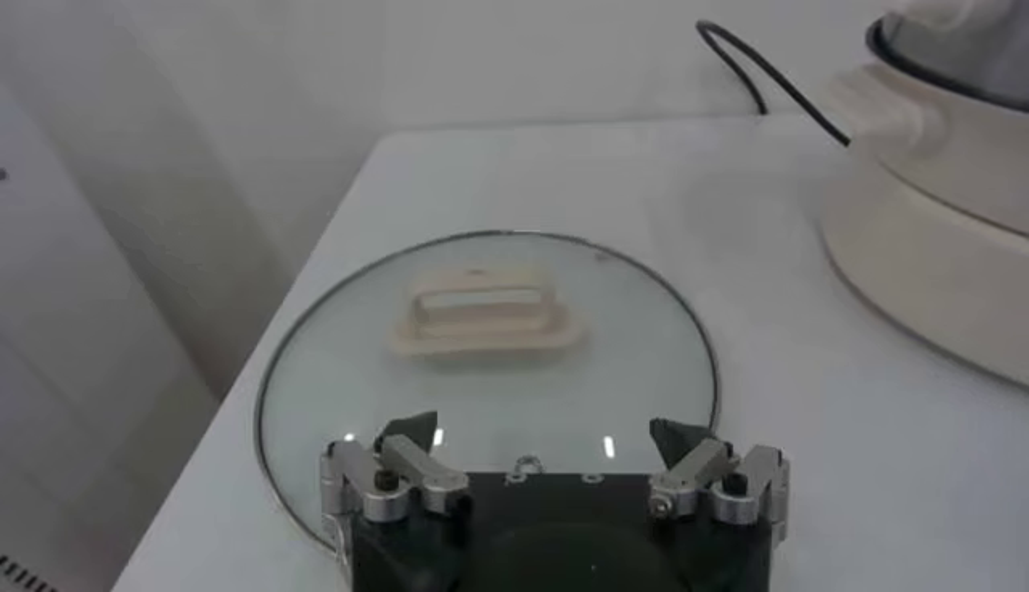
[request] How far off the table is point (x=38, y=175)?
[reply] Around 0.039 metres.
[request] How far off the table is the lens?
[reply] Around 0.251 metres.
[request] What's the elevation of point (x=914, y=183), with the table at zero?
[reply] Around 0.094 metres.
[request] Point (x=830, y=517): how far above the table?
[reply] Around 0.000 metres.
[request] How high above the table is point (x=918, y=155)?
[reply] Around 0.112 metres.
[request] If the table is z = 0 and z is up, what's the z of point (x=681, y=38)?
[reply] Around 0.088 metres.
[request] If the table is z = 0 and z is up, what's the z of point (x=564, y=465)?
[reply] Around 0.000 metres.
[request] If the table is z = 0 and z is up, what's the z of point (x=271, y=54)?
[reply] Around 0.095 metres.
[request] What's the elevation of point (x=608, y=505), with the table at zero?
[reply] Around 0.128 metres.
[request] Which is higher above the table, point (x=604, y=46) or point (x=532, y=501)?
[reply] Point (x=532, y=501).
